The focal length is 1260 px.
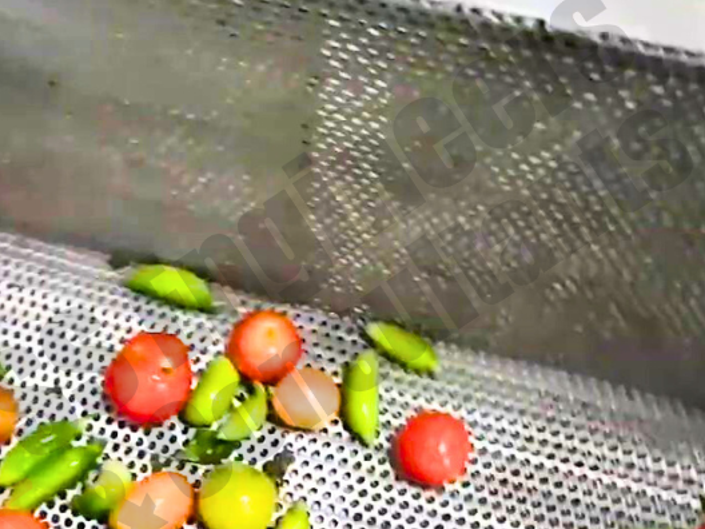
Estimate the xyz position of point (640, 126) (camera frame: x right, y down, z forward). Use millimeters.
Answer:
(177, -85, 802)

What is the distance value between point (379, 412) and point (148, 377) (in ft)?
0.62

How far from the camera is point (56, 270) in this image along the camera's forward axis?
1049 millimetres

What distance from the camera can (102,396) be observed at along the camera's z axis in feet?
3.30

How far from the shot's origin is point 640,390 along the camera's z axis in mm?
1025

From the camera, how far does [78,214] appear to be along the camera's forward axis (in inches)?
40.0

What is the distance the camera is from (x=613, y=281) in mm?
925

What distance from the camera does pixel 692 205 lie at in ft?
2.78

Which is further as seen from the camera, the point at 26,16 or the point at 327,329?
the point at 327,329

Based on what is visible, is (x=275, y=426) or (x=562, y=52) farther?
(x=275, y=426)

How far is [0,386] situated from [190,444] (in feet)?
0.54

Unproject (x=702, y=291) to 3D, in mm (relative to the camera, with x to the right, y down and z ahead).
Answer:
(246, 20, 910)

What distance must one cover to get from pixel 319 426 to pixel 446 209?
212 millimetres

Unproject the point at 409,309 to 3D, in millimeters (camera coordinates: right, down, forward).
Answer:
(45, 36, 1014)

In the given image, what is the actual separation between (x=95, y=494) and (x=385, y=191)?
1.03 ft

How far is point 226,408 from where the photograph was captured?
98 cm

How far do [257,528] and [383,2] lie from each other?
1.31ft

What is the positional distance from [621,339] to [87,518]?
43cm

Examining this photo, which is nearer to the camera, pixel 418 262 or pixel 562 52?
pixel 562 52

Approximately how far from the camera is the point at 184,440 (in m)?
0.99

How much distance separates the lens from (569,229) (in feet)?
2.92
